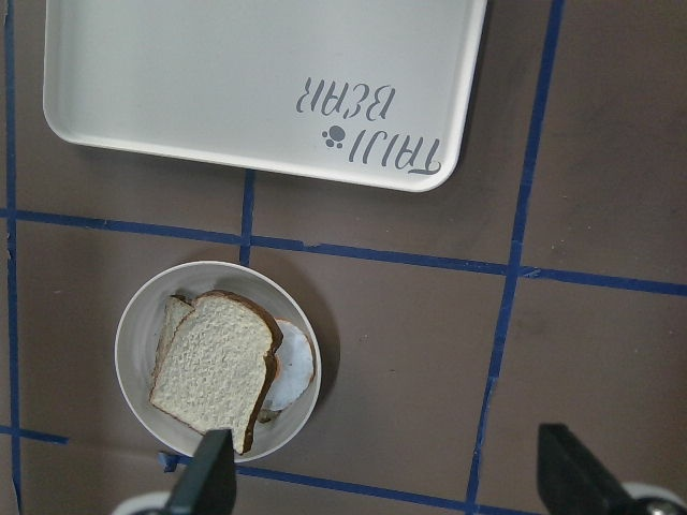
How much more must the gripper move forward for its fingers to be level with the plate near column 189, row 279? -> About 31.2 centimeters.
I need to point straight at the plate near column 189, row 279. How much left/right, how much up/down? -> Left by 16.0 centimeters, then up by 0.3 centimeters.
